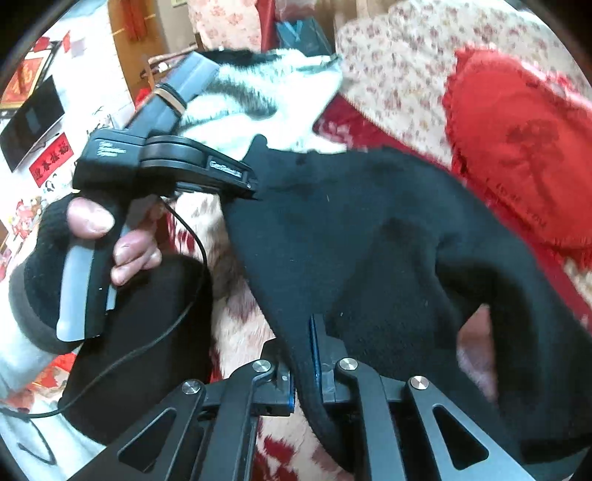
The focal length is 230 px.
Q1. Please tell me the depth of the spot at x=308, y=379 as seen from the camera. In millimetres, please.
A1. It's about 74 mm away.

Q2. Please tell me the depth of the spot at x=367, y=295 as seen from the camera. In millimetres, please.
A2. It's about 135 mm away.

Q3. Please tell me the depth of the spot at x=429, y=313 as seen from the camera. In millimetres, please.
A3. It's about 122 mm away.

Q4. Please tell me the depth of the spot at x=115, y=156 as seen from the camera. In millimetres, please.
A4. It's about 76 mm away.

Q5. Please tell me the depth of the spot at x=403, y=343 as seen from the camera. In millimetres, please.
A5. It's about 114 mm away.

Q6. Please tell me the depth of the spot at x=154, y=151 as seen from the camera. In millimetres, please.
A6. It's about 86 mm away.

